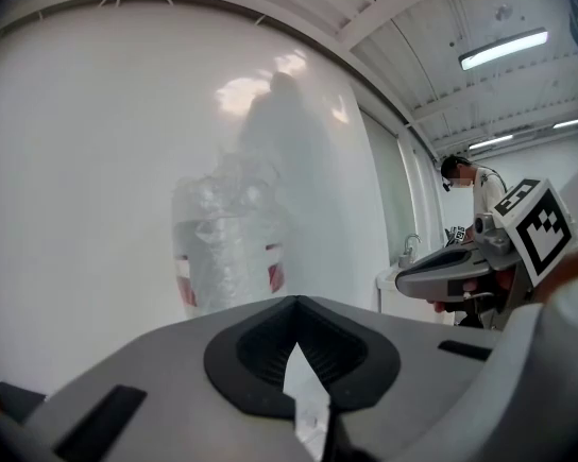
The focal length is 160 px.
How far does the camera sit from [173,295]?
0.417 m

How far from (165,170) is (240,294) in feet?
1.511

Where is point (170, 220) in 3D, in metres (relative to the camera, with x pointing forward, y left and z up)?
(0.431, 0.363, 0.028)

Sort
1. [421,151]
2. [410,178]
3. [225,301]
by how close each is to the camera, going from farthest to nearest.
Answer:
[421,151], [410,178], [225,301]

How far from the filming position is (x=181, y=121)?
0.448 m

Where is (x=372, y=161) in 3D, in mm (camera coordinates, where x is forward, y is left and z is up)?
(1146, -682, 561)

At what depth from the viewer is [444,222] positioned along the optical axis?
320.3cm

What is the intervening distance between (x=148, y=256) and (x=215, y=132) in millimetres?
487

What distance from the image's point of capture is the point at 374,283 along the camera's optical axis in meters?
0.971

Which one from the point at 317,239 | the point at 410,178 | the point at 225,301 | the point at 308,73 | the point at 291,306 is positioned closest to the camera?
the point at 291,306

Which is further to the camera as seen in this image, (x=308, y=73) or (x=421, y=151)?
(x=421, y=151)

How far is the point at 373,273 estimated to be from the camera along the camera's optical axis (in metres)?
0.973

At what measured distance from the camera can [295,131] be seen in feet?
2.383

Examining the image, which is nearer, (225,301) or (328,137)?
(225,301)

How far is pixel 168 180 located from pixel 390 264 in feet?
5.291

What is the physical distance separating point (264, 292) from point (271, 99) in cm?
86.5

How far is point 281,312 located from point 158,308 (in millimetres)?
521

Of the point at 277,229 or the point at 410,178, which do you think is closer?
the point at 277,229

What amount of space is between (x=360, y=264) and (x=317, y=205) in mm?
464

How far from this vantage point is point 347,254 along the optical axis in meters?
0.840

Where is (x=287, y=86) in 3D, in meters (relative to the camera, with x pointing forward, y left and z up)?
(0.729, 0.017, 0.840)

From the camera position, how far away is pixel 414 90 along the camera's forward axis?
4.854 feet

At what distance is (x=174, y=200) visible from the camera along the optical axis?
0.290m
